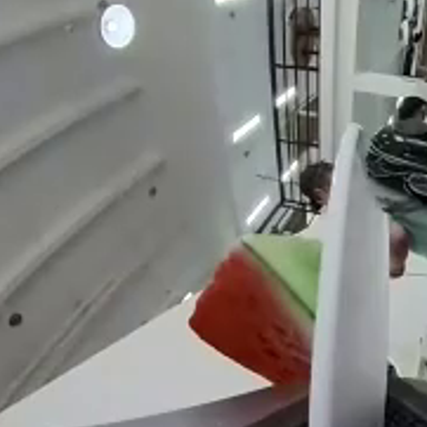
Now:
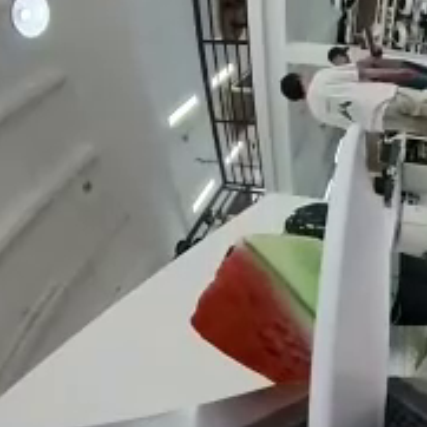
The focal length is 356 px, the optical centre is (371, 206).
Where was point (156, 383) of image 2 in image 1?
[214, 381]
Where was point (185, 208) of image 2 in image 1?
[240, 220]
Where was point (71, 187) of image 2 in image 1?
[137, 190]
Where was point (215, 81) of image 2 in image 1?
[280, 102]
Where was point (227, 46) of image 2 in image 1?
[298, 71]
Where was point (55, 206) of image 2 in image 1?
[120, 206]
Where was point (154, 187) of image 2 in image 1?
[214, 198]
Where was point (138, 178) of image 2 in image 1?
[199, 188]
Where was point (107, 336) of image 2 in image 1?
[169, 332]
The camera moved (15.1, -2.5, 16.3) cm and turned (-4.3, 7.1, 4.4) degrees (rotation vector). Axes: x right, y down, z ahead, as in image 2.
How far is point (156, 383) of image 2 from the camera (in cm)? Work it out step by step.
In image 1: (214, 381)
Lens distortion: too large to triangulate
Depth ~ 211.1 cm
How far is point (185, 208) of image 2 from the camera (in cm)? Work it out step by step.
In image 1: (240, 220)
Lens distortion: too large to triangulate
Depth ~ 722.3 cm
